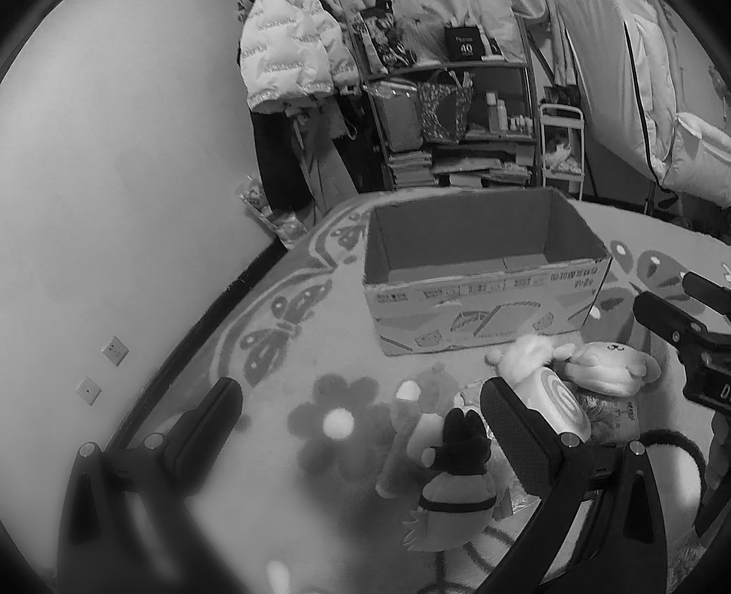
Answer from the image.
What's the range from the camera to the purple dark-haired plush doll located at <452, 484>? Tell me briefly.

The camera is 145 mm from the purple dark-haired plush doll located at <452, 484>.

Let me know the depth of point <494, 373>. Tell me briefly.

About 262 mm from the camera.

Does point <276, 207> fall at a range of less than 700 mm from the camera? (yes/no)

No

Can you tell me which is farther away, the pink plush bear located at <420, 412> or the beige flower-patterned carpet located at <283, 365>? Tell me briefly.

The beige flower-patterned carpet is farther.

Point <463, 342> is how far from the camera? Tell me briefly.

That's 282 mm.

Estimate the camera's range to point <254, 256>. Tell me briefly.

Point <254, 256> sits about 1330 mm away.

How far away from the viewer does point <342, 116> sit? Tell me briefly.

That's 1051 mm.

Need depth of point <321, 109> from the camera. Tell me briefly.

Roughly 1008 mm from the viewpoint.

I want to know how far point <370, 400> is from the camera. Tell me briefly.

Its depth is about 277 mm.

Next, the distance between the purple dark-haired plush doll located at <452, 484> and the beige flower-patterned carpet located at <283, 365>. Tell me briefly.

Around 247 mm.

